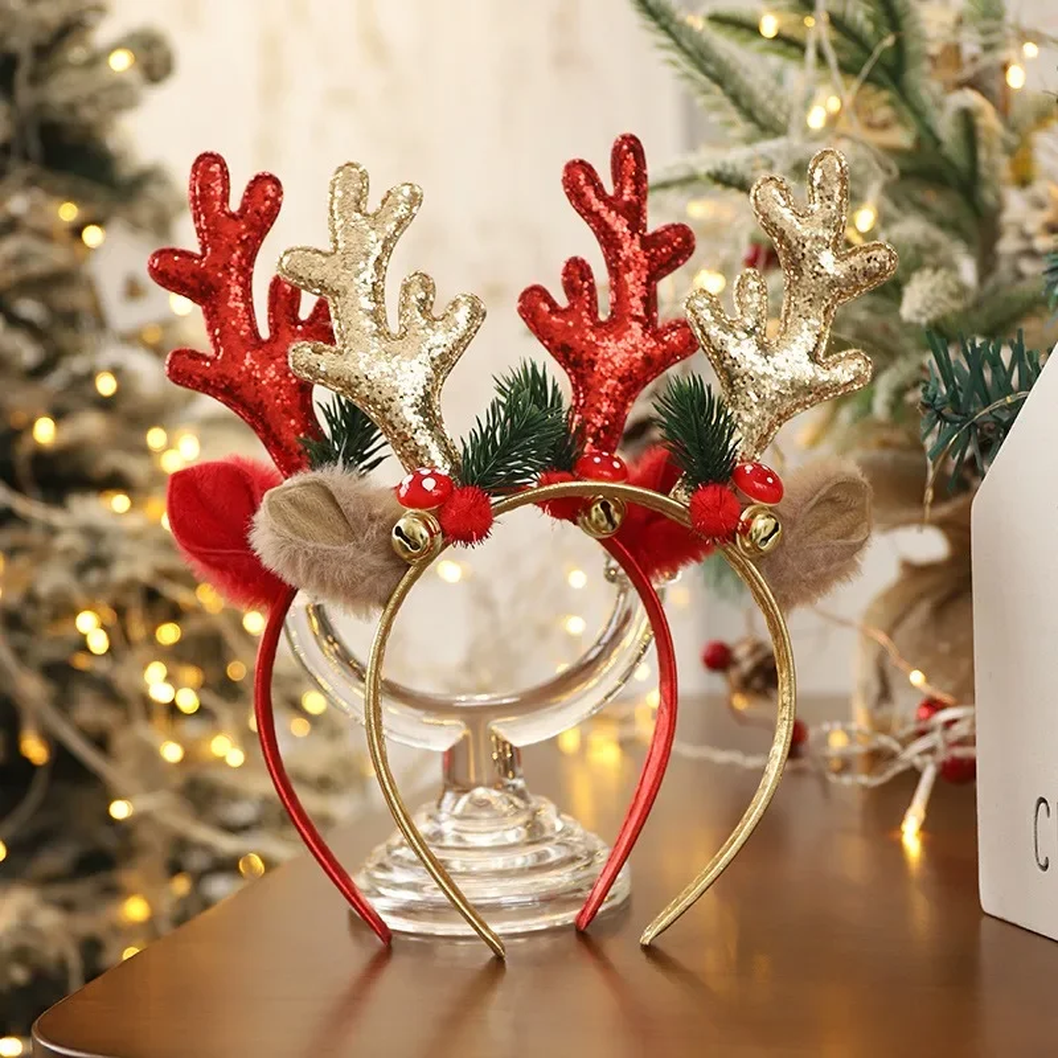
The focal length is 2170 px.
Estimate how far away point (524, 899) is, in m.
0.704
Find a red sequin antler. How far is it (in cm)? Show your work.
Pixel: (236, 318)
Endpoints: (204, 154), (283, 474)
Size in pixels = sqrt((283 - 204)**2 + (474 - 154)**2) = 330 px
True size ~ 10.5 cm
Depth = focal length * true size / size in pixels = 2170 * 10.5 / 330 = 69.0 cm
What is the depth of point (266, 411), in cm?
69.2
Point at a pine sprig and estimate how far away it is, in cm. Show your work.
Pixel: (974, 401)
Endpoints: (948, 489), (1018, 331)
Size in pixels = sqrt((1018 - 948)**2 + (489 - 331)**2) = 173 px
True size ~ 5.8 cm
Depth = focal length * true size / size in pixels = 2170 * 5.8 / 173 = 72.8 cm
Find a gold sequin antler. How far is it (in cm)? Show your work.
Pixel: (803, 312)
Endpoints: (745, 458), (837, 154)
Size in pixels = sqrt((837 - 745)**2 + (458 - 154)**2) = 318 px
True size ~ 9.9 cm
Depth = focal length * true size / size in pixels = 2170 * 9.9 / 318 = 67.6 cm
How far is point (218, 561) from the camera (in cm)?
69.4
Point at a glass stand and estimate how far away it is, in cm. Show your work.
Pixel: (488, 851)
Endpoints: (364, 864), (605, 845)
Size in pixels = sqrt((605 - 364)**2 + (864 - 845)**2) = 242 px
True size ~ 8.1 cm
Depth = focal length * true size / size in pixels = 2170 * 8.1 / 242 = 72.6 cm
